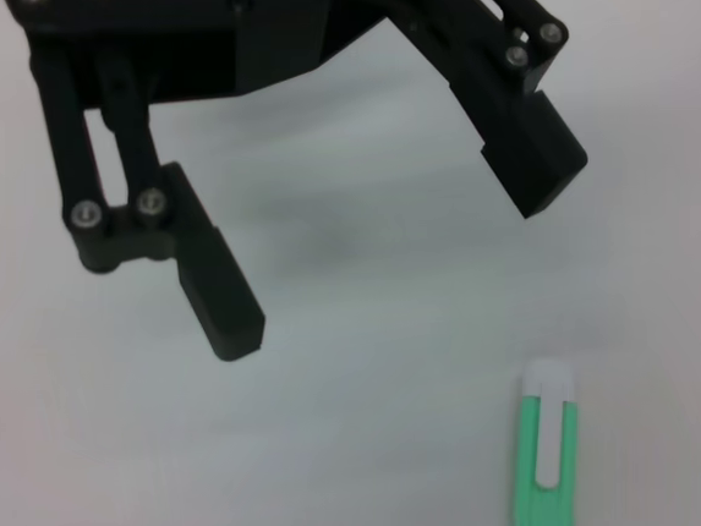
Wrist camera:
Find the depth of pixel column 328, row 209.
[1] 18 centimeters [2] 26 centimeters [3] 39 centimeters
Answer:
2
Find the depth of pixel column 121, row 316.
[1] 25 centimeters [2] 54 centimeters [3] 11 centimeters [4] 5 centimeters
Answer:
1
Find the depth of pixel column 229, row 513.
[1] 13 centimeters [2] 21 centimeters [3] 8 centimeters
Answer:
2
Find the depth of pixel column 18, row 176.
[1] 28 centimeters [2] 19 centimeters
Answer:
1
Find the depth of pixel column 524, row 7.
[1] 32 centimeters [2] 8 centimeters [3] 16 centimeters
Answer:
3
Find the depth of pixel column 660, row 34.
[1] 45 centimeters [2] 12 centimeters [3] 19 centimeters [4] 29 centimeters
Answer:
4
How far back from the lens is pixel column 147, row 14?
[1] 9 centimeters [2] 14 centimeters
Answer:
2
